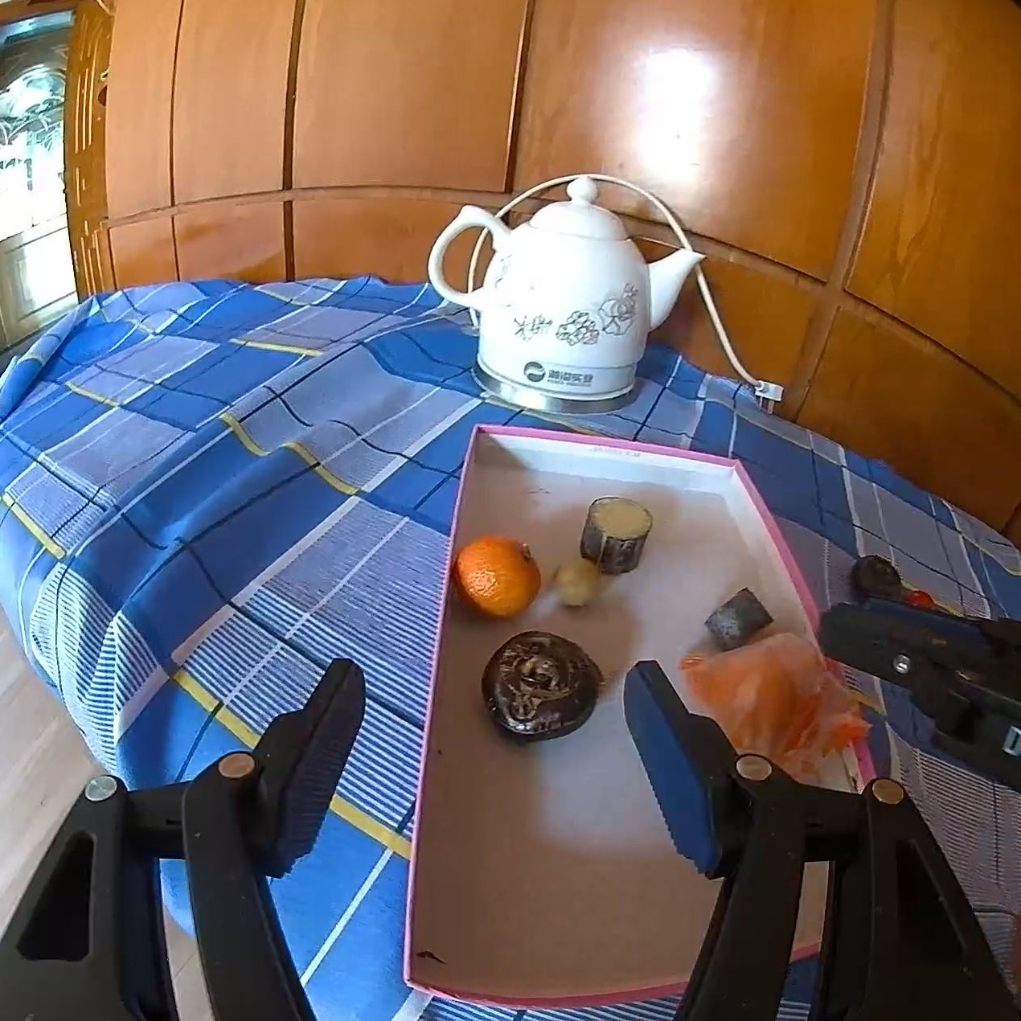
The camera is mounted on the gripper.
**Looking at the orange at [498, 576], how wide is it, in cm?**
3.5

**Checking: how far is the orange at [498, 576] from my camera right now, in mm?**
213

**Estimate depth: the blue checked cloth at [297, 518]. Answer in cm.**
27.6

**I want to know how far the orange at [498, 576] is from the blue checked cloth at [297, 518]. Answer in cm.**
13.6

